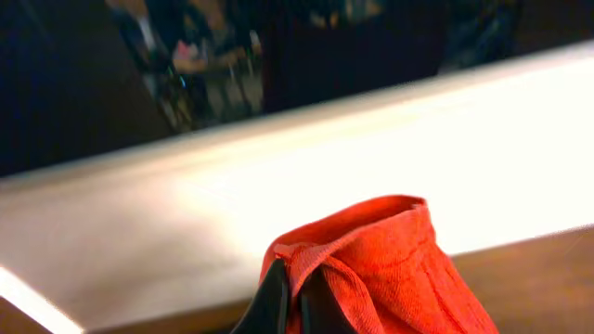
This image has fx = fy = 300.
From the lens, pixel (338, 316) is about 6 cm away.
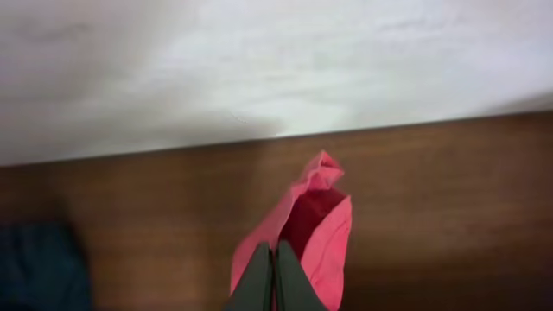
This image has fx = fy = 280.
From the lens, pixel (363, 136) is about 30 cm away.
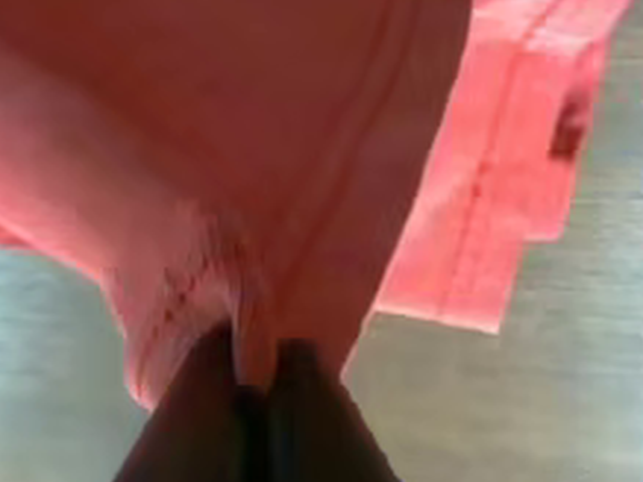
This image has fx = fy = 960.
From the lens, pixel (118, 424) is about 42 cm away.
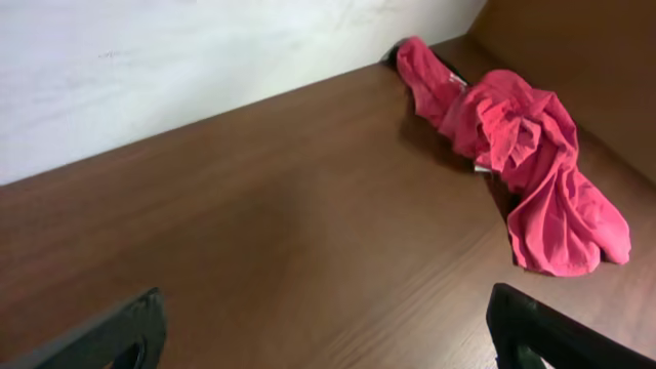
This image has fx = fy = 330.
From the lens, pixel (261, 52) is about 50 cm away.
